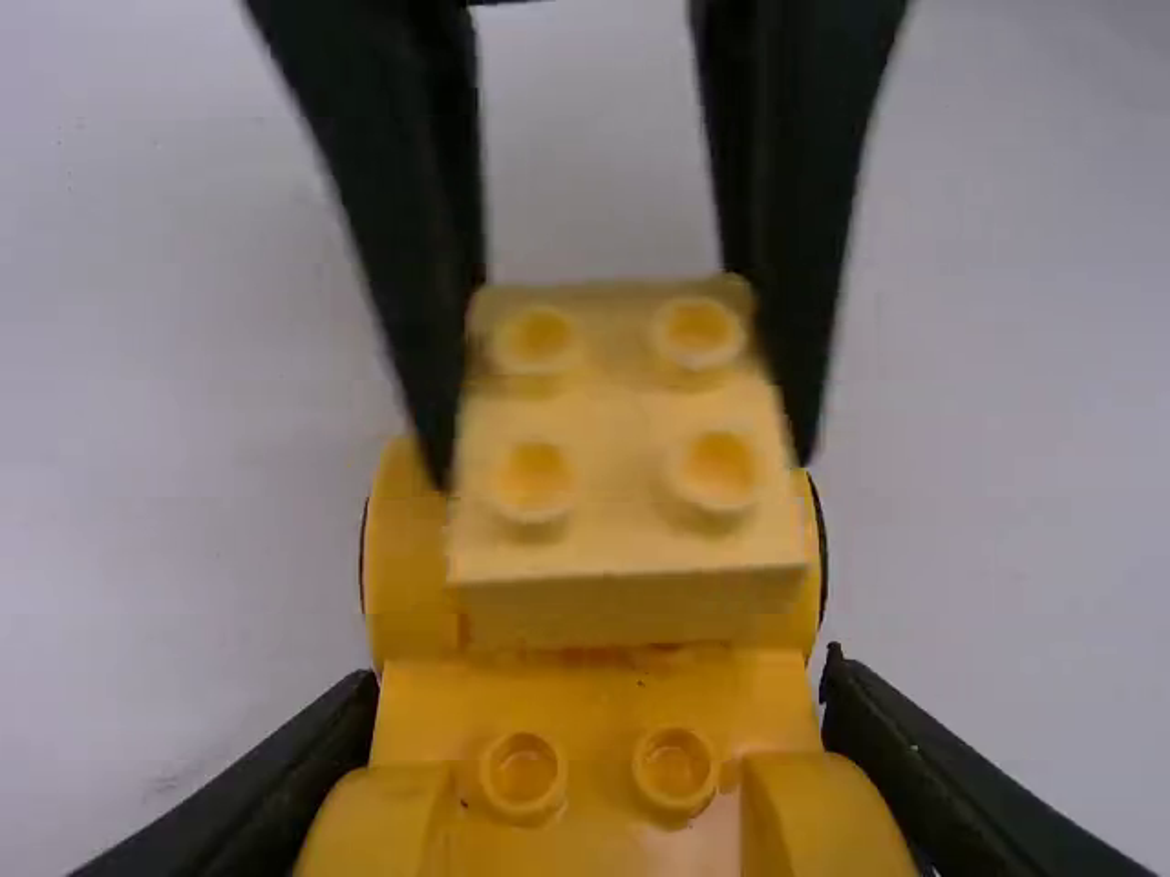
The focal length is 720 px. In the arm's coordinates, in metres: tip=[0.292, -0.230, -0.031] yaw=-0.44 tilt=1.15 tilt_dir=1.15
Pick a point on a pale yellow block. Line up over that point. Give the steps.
Pale yellow block: at (622, 439)
Spot straight below the gripper: (604, 704)
Gap right in the image ≈ 0.004 m
Gap up in the image ≈ 0.011 m
Image right, in the arm's axes = (cos(yaw), sin(yaw)) = (cos(-0.44), sin(-0.44)) = (0.905, -0.426)
Image up, in the arm's axes = (-sin(yaw), cos(yaw)) = (0.426, 0.905)
Move = gap right × image right + gap up × image up = 0.004 × (0.905, -0.426) + 0.011 × (0.426, 0.905) = (0.008, 0.008) m
New position = tip + move = (0.292, -0.230) + (0.008, 0.008) = (0.300, -0.222) m
Length of the move = √(0.008² + 0.008²) = 0.011 m
Lined up before moving (within 0.02 m)? 0.011 < 0.02, so yes
